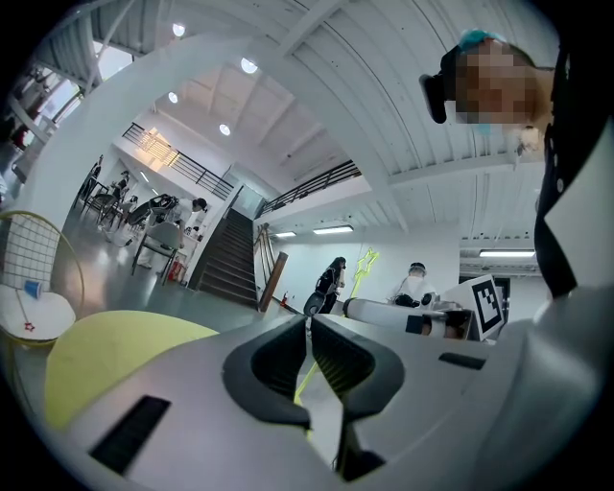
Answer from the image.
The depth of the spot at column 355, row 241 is 332.7 centimeters.
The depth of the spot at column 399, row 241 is 252.9 centimeters.
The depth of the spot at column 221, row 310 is 183.3 centimeters.
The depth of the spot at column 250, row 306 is 261.2 centimeters.
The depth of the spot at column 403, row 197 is 200.5 centimeters.
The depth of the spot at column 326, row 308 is 222.3 centimeters.
